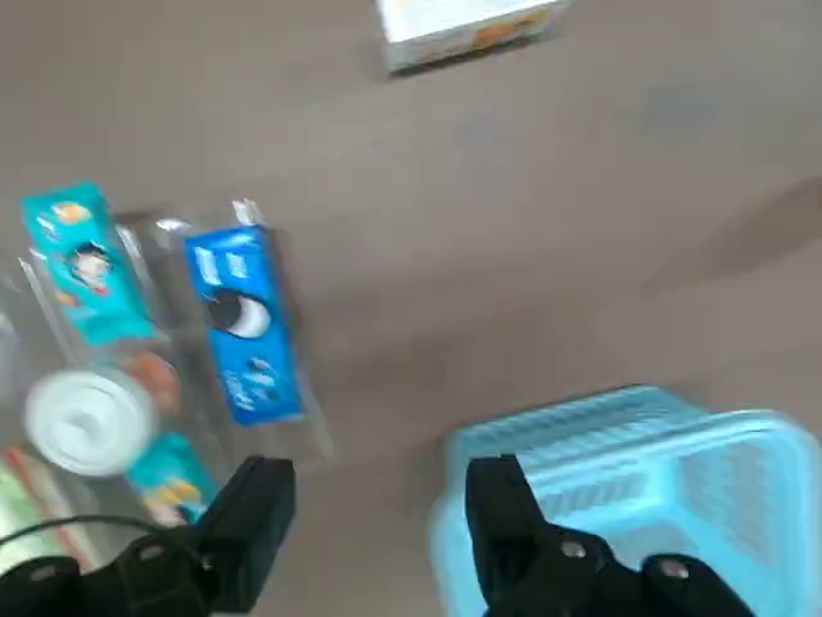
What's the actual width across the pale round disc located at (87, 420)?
3.4 inches
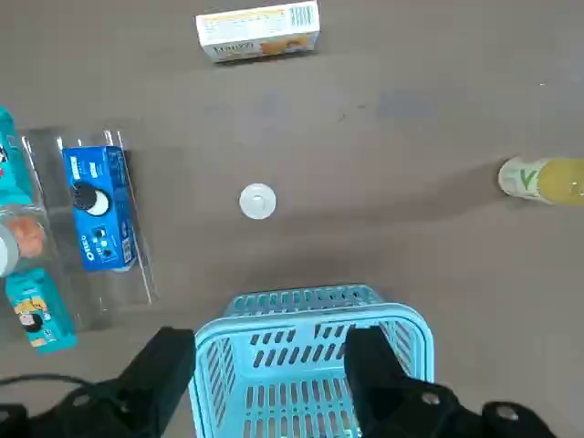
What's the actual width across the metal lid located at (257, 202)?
2.5 inches
